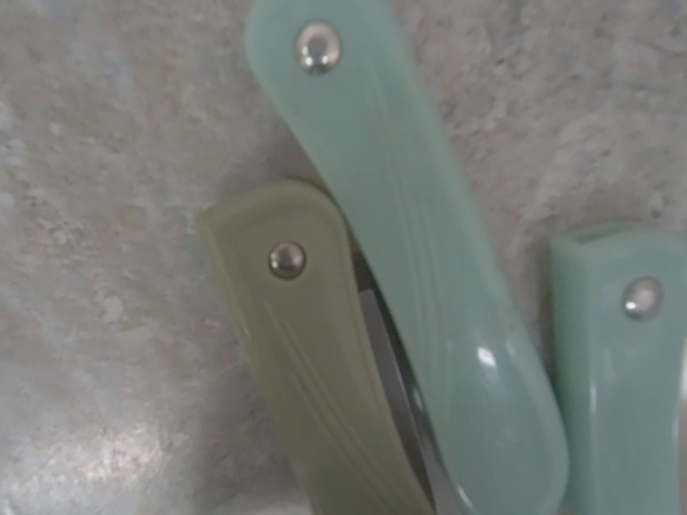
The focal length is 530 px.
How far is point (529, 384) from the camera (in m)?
0.092
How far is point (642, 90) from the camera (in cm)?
9.0
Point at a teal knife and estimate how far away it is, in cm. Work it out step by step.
Pixel: (329, 54)
Edge pixels: (369, 265), (480, 213)
Apparent size = sqrt((480 - 369)**2 + (265 - 213)**2) = 123 px
Physical size ~ 2.0 cm
Distance = focal length * physical size / apparent size = 530 * 2.0 / 123 = 8.6 cm
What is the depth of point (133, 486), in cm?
10.4
